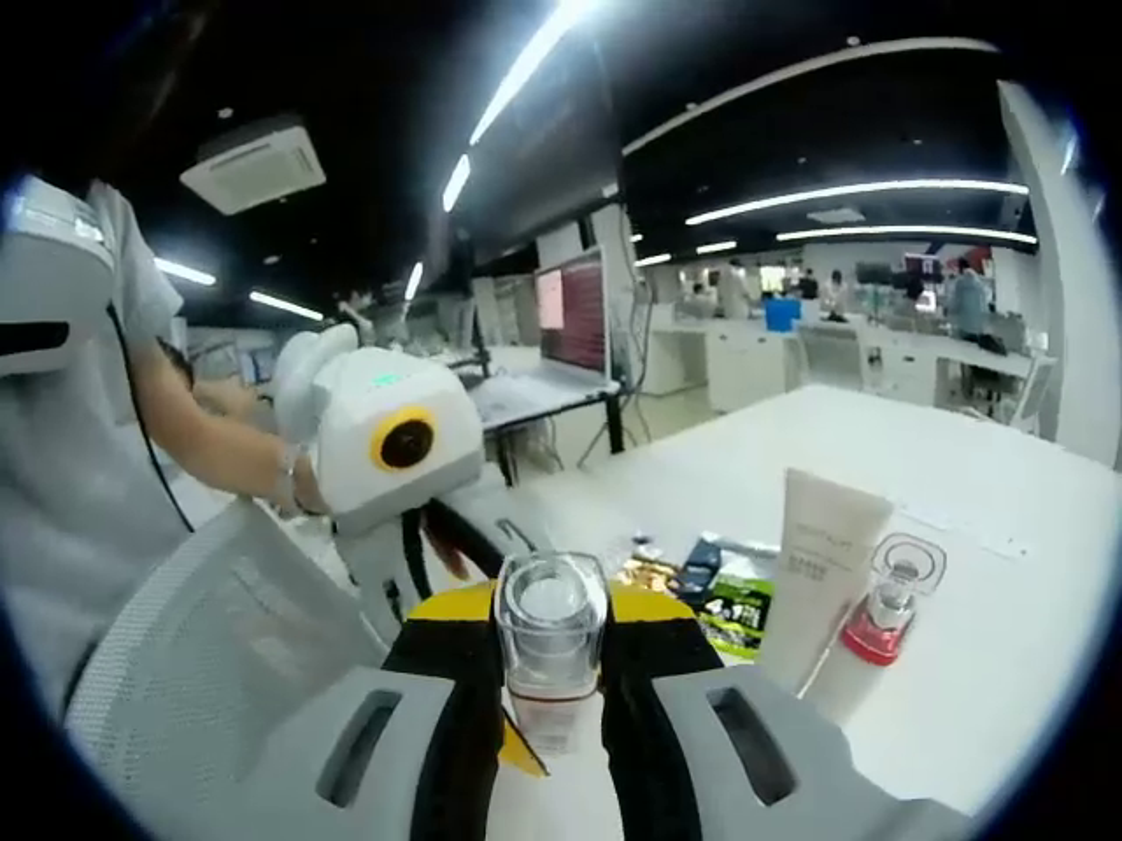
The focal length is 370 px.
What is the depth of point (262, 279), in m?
3.540
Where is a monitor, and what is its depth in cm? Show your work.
Pixel: (570, 288)
Edges: (567, 262), (577, 367)
Span in pixels = √((577 - 567)² + (367 - 262)²) = 105 px
Real span ≈ 21.7 cm
Depth = focal length · real span / span in pixels = 370 · 21.7 / 105 = 76.5 cm
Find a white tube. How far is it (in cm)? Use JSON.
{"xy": [831, 521], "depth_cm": 13.3}
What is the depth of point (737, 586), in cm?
31.1
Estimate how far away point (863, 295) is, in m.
3.377
